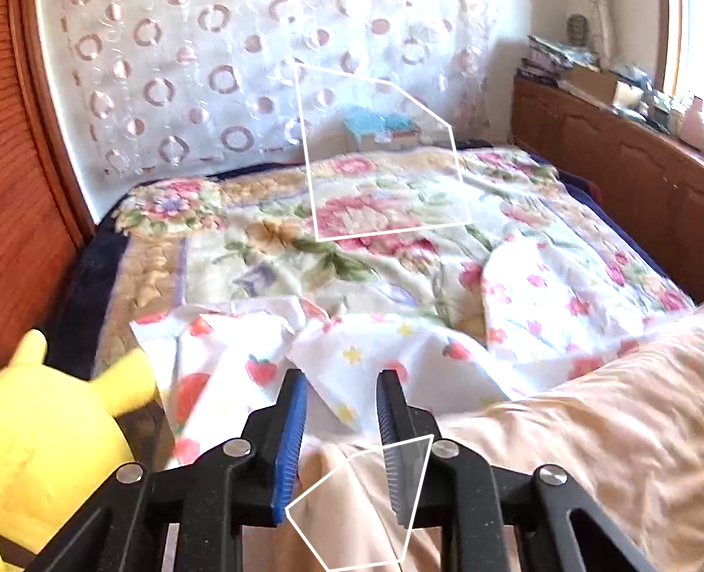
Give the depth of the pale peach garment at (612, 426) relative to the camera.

6.2 in.

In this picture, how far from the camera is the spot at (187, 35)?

45.7 in.

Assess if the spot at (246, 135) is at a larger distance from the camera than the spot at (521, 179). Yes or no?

Yes.

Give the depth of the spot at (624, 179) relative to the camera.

45.2 in.

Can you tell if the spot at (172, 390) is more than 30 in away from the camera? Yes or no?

No.

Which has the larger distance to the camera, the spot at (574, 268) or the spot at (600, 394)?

The spot at (574, 268).

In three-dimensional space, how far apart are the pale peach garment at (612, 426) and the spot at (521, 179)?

40.4 in.

